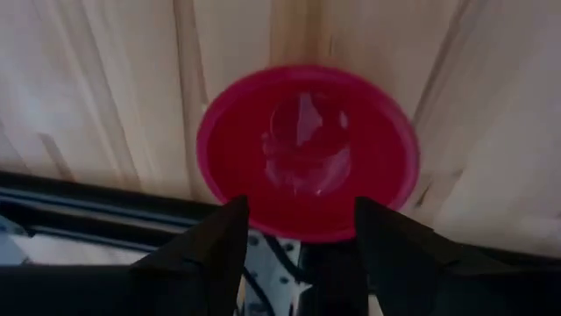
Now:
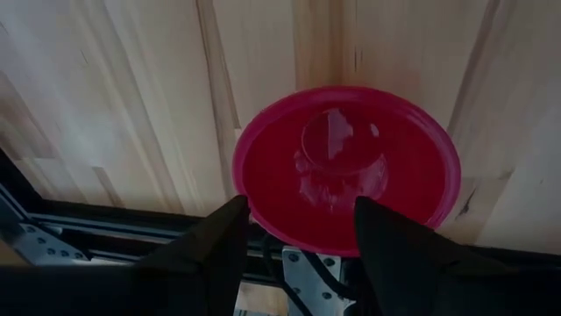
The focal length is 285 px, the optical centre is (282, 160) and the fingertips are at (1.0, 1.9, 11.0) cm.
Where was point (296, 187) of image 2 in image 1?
[261, 169]
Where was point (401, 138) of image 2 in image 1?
[369, 125]
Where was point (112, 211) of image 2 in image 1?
[61, 185]
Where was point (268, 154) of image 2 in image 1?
[235, 130]
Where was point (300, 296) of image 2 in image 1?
[257, 280]
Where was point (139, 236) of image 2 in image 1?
[93, 213]
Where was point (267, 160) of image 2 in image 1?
[233, 137]
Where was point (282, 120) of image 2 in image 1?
[251, 94]
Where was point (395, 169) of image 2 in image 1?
[360, 158]
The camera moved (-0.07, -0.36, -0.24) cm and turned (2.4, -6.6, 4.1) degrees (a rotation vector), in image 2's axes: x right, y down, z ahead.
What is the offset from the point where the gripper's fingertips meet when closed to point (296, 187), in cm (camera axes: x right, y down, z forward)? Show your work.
In image 1: (261, 169)
Lens distortion: small
Without the rotation = (261, 169) rotated by (-2.4, 6.6, -4.1) degrees = (295, 181)
Disparity in y = 181 - 187 = -6 px, too small to triangulate
Depth by eye: about 18.5 cm
Right of the camera = (x - centre x) * depth / focal length = (296 - 282) * 18.5 / 285 = 0.9 cm
Down from the camera = (y - centre y) * depth / focal length = (187 - 160) * 18.5 / 285 = 1.8 cm
Offset = (right, down, depth) - fingertips = (0.9, 1.8, 18.5) - (1.0, 1.9, 11.0) = (-0.1, -0.1, 7.5) cm
Would closing now pinch that exact spot? no
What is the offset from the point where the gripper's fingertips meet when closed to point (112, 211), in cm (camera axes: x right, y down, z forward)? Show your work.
In image 1: (61, 185)
Lens distortion: small
Without the rotation = (61, 185) rotated by (-2.4, 6.6, -4.1) degrees = (111, 208)
Disparity in y = 208 - 211 = -3 px, too small to triangulate
Depth by eye: about 29.6 cm
Right of the camera: about -17.9 cm
Down from the camera: about 5.4 cm
Offset = (right, down, depth) - fingertips = (-17.9, 5.4, 29.6) - (1.0, 1.9, 11.0) = (-18.9, 3.5, 18.6) cm
Would closing now pinch that exact spot? no
